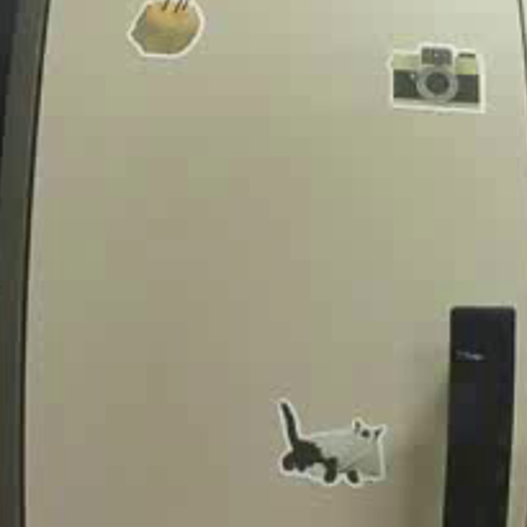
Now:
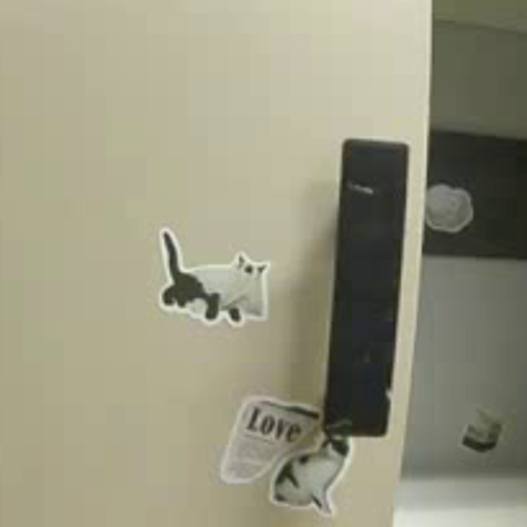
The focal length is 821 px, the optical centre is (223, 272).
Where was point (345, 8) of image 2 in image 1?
[448, 168]
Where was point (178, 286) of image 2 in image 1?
[298, 452]
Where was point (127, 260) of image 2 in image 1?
[247, 426]
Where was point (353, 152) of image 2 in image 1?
[461, 319]
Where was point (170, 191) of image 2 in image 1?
[285, 355]
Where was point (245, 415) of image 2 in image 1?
out of view
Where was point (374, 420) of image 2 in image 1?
out of view
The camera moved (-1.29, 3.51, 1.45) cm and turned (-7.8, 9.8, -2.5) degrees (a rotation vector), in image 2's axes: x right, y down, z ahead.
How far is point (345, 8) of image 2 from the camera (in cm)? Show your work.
Match in image 1: (448, 168)
Lens distortion: too large to triangulate
Estimated depth ≈ 37.7 cm
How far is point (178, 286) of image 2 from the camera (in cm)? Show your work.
Match in image 1: (298, 452)
Lens distortion: too large to triangulate
Estimated depth ≈ 38.0 cm
